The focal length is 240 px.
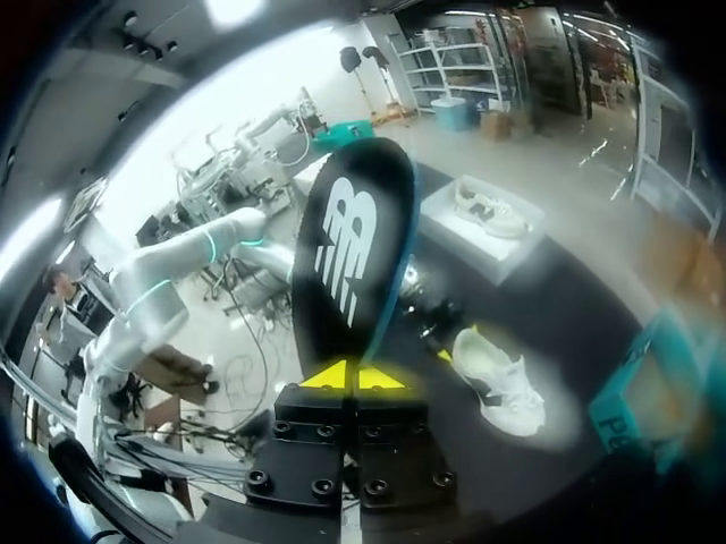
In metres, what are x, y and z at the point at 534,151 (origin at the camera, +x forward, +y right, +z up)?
(2.073, 2.254, 1.553)

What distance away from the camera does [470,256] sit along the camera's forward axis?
2.067 ft

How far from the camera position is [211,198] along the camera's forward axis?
179.4 cm

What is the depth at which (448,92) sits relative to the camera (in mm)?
2976

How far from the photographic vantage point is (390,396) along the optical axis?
0.265ft

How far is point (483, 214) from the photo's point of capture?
696 millimetres

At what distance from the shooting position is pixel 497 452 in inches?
13.14

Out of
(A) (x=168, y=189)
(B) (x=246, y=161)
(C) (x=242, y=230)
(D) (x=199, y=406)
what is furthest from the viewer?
(A) (x=168, y=189)

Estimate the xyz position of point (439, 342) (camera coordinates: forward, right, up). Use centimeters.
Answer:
(53.0, 20.0, -16.2)

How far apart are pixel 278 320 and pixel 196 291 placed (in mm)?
2011

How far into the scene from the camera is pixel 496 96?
2.274 meters

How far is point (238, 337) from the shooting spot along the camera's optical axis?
2024mm

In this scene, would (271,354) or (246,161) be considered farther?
(271,354)

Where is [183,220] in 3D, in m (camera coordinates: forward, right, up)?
(3.113, -2.819, 0.890)

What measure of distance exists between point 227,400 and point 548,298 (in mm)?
2175

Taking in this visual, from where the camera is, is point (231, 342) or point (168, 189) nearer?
point (231, 342)

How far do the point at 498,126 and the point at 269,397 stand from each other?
3.910 meters

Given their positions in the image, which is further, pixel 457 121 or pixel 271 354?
pixel 457 121

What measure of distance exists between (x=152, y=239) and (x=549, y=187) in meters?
6.437

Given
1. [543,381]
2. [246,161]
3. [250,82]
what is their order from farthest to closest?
[250,82], [246,161], [543,381]

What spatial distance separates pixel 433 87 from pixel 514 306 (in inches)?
184.99

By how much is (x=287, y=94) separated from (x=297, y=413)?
1.716 meters

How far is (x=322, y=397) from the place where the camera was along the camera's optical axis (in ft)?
0.259
